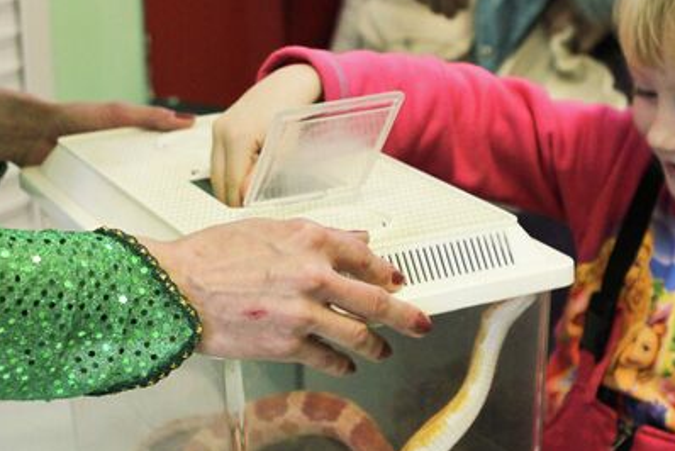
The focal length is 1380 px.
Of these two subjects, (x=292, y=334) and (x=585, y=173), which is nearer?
(x=292, y=334)

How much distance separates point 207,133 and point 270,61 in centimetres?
11

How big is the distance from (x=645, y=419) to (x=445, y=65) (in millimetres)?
368

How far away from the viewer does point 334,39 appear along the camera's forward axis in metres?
1.70

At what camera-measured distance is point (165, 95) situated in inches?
75.8

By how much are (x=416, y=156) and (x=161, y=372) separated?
472mm

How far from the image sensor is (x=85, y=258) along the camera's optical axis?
83 centimetres

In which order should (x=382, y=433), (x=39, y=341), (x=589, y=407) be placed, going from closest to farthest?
(x=39, y=341)
(x=382, y=433)
(x=589, y=407)

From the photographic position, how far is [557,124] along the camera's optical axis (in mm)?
1260

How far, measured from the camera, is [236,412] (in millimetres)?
875

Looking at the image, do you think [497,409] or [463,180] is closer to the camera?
[497,409]

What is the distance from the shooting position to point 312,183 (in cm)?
99

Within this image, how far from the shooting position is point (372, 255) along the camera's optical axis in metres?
0.85

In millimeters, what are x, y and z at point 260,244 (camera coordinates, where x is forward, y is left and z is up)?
(850, 47, -12)

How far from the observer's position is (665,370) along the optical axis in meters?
1.16

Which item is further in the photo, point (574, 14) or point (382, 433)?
point (574, 14)

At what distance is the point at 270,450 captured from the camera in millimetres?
929

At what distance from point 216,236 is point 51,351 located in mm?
122

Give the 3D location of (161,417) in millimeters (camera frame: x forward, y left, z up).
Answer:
(1031, 131, -144)

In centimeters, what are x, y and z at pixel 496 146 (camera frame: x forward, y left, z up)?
(126, -15, 7)

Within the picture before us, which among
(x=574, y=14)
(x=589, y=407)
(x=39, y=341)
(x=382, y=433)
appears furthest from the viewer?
(x=574, y=14)

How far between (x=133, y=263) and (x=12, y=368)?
94mm

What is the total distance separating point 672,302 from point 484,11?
47 centimetres
